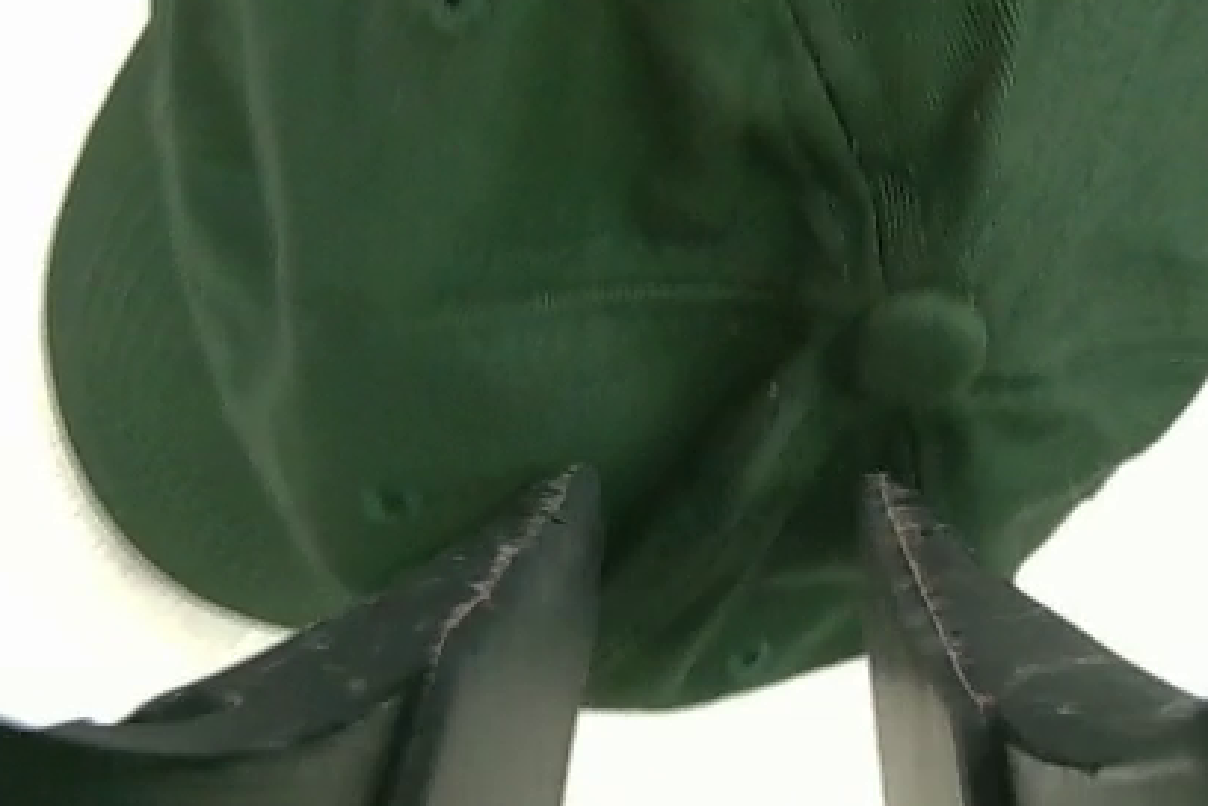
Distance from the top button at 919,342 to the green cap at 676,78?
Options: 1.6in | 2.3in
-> 1.6in
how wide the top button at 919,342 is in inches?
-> 0.6in
